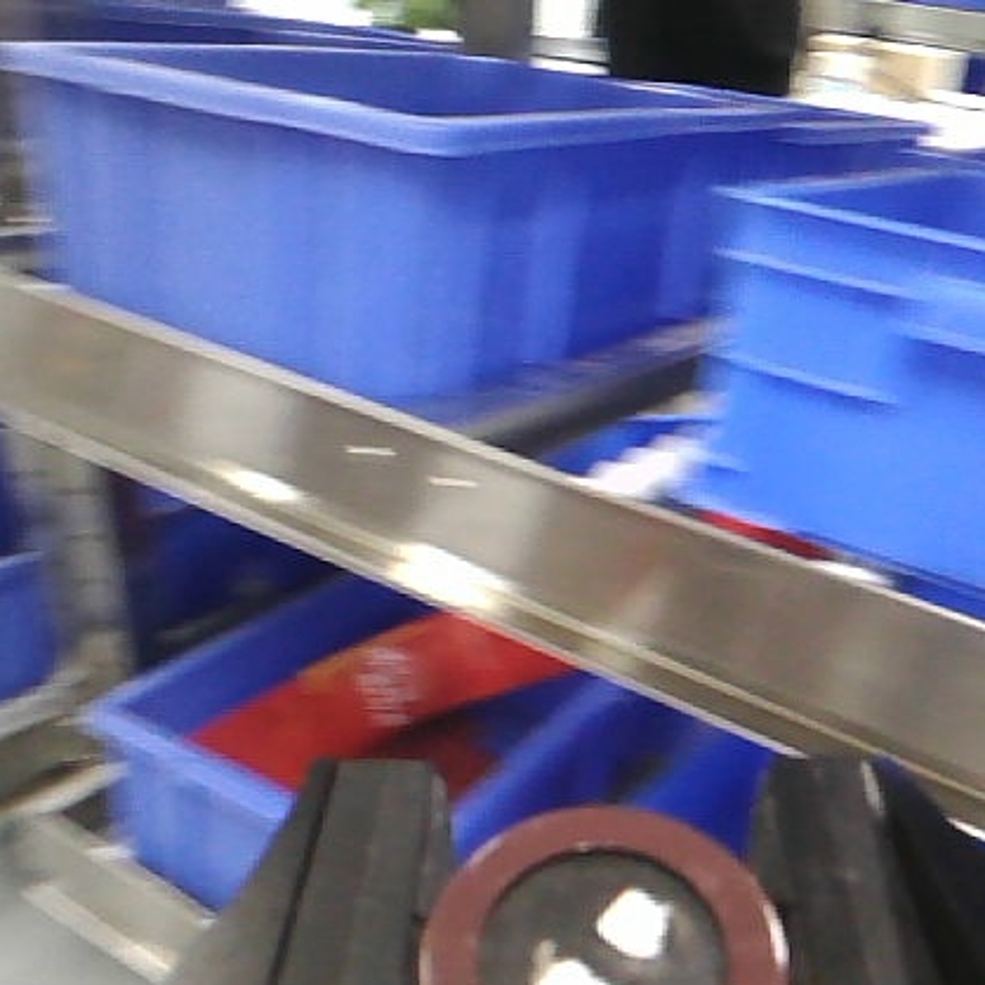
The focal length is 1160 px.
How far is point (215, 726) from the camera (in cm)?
111.1
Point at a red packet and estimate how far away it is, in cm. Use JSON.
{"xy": [399, 696], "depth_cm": 114.1}
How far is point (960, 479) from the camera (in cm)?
53.6
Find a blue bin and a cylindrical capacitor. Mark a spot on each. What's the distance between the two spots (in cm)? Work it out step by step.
Blue bin: pixel (177, 790), depth ≈ 102.7 cm
Cylindrical capacitor: pixel (606, 964), depth ≈ 9.3 cm
Difference in the image plane ≈ 42.1 cm
Depth difference = 102.7 - 9.3 = 93.4 cm
Total distance = sqrt(difference in the image plane^2 + depth difference^2) = sqrt(42.1^2 + 93.4^2) = 102.4 cm
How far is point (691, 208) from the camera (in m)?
0.856
